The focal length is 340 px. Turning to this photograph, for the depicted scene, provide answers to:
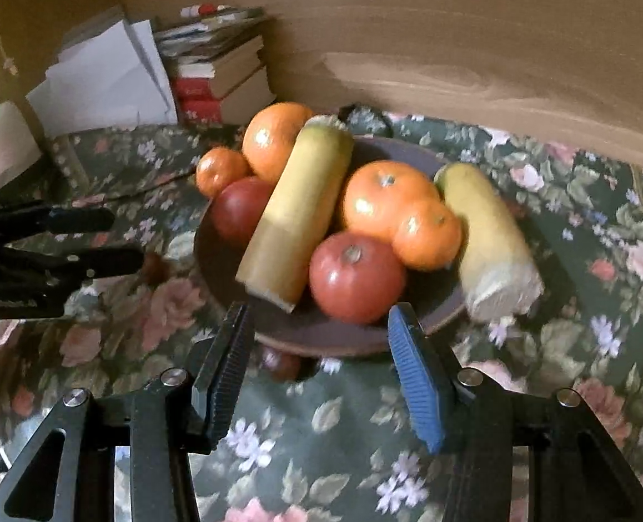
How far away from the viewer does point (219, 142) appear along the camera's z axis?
316 millimetres

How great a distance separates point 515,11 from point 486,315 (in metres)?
0.281

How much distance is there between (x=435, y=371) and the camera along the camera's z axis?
80mm

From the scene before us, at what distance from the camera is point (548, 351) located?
0.523 feet

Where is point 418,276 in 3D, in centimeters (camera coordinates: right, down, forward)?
(5.7, 1.0, 19.7)

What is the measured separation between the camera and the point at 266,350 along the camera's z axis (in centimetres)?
17.0

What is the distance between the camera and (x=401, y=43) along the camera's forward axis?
0.964 ft

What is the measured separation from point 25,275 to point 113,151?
260mm

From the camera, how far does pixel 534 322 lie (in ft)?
0.569

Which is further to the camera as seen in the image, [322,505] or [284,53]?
[284,53]

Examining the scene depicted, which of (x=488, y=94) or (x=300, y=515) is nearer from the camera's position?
(x=300, y=515)

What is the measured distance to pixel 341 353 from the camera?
0.158m

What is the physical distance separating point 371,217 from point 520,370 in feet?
0.389

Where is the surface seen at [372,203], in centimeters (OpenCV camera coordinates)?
(2.8, -3.1, 18.3)

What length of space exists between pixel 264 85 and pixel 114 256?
305 millimetres

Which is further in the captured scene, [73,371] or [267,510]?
[73,371]

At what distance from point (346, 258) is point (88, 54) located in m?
0.395

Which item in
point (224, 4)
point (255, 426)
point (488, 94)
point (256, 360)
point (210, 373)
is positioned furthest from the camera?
point (224, 4)

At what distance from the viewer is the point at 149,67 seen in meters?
0.300

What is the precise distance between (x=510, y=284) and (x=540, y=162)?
220mm

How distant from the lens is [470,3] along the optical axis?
0.755ft

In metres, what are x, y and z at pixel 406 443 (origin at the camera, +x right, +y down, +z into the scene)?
(0.039, 0.085, 0.140)

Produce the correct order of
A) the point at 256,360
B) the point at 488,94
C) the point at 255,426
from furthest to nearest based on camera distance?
the point at 488,94, the point at 256,360, the point at 255,426
